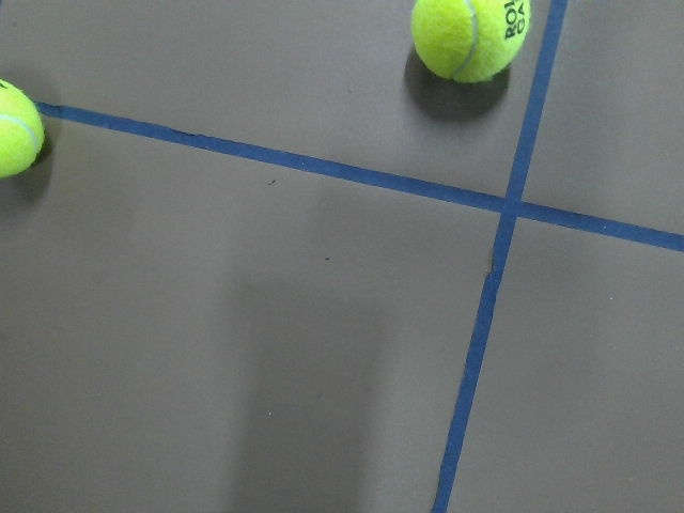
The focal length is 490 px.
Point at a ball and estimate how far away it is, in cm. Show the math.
Location: (466, 40)
Endpoints: (414, 41), (523, 41)
Span in the image = 523 − 414 = 109 px
Real span ≈ 6.2 cm
Depth = focal length × real span / span in the image = 490 × 6.2 / 109 = 27.9 cm
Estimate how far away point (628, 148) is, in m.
0.31
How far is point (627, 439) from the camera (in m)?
0.31
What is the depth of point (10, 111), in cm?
31.7
